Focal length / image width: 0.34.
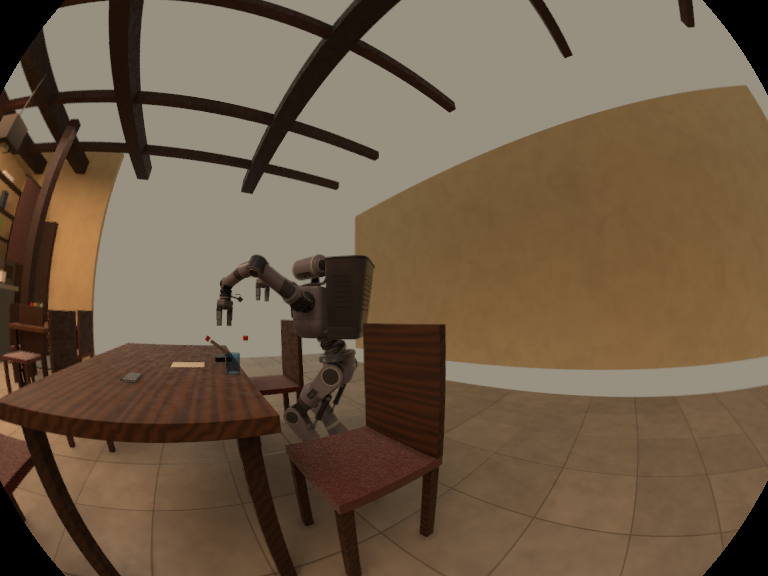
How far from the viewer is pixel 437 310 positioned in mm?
5435

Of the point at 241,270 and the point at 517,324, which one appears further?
the point at 517,324

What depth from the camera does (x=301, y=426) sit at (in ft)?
4.118

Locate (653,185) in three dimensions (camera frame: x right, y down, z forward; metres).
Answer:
(3.993, -1.519, 2.102)

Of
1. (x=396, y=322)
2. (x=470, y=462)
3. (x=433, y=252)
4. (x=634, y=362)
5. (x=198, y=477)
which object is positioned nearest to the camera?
(x=198, y=477)

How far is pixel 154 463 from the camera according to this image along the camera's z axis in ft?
2.940

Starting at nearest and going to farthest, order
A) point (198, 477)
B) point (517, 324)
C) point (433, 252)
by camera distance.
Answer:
point (198, 477), point (517, 324), point (433, 252)

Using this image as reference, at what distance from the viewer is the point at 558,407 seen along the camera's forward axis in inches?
76.29

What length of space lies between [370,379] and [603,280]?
12.479 feet

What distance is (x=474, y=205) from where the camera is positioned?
4.792 metres

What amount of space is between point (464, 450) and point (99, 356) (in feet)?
7.561

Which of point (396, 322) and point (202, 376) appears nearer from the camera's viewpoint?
point (202, 376)

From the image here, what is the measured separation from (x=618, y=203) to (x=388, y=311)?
5.639 m

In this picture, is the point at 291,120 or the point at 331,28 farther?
the point at 291,120

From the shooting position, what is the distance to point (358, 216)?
8076mm

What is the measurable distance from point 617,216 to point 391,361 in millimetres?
4088

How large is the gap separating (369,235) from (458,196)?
3.176m

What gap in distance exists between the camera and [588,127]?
282.4 centimetres

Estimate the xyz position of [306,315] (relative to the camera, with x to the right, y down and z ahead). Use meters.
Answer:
(-0.418, 0.148, 1.348)

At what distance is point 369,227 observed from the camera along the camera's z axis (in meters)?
7.559

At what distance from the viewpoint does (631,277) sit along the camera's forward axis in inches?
99.01

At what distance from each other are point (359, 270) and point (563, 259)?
11.962 feet

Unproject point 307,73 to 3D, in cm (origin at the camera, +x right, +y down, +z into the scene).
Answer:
(-86.9, -243.7, 214.1)
